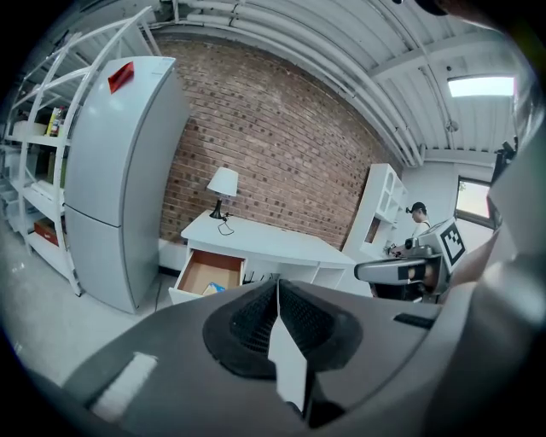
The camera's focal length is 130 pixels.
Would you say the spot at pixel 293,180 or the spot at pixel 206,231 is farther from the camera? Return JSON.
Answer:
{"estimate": "spot at pixel 293,180"}
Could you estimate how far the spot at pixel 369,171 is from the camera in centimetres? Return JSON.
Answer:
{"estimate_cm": 153.0}
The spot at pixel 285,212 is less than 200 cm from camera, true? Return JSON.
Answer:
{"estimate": true}
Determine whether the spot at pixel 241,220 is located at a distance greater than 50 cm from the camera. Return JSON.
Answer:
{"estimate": true}
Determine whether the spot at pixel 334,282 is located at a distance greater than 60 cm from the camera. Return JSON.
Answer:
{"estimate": true}
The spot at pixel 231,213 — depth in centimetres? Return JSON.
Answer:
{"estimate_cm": 114.6}
